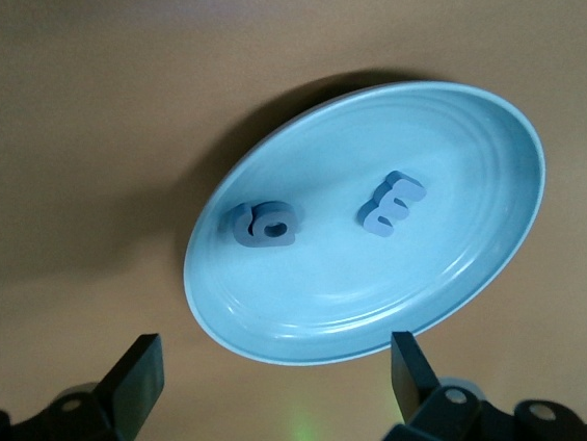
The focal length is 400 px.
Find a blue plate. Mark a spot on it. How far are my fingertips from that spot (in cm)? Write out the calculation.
Where the fingertips would meet: at (278, 339), depth ≈ 16.4 cm
Blue plate: at (324, 297), depth ≈ 25.2 cm
Forward = object depth - fingertip depth = 25.2 - 16.4 = 8.8 cm
Right of the fingertips ≈ 2.3 cm
Down from the fingertips ≈ 0.6 cm
Total distance = √(forward² + right² + down²) = √(8.8² + 2.3² + 0.6²) = 9.1 cm
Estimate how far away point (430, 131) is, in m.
0.196
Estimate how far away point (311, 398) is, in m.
0.350
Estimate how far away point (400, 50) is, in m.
0.171
